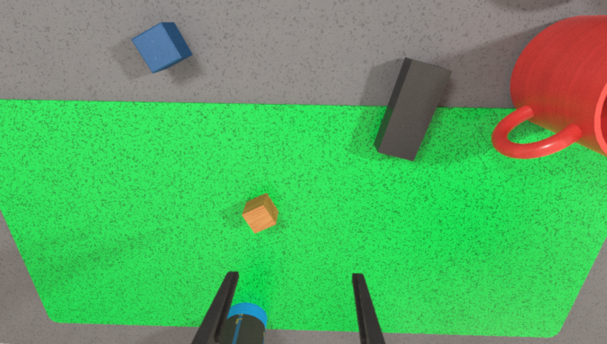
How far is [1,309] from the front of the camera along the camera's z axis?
368 millimetres

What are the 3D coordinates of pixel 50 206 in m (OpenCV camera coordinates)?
(-0.237, 0.033, 0.304)

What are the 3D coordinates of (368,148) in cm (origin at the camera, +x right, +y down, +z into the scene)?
(5.4, -1.9, 27.2)

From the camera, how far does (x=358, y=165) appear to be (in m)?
0.278

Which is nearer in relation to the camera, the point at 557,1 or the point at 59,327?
the point at 557,1

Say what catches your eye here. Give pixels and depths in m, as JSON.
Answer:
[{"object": "cube", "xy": [260, 213], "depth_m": 0.276}, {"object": "block", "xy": [411, 108], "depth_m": 0.237}, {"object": "mug", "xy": [560, 89], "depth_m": 0.196}]

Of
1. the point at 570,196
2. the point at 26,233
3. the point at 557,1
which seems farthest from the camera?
the point at 26,233

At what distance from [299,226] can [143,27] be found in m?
0.206

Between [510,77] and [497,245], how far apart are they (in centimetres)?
15.7

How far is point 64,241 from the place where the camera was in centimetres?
32.1

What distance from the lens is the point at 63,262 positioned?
0.332m

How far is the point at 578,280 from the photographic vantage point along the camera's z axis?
32.5 cm

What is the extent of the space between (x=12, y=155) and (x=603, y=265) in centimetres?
56.1

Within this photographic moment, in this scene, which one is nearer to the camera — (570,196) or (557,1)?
(557,1)

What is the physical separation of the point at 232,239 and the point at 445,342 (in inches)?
10.69

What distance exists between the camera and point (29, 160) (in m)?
0.284

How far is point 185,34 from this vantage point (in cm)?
24.0

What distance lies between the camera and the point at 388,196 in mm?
290
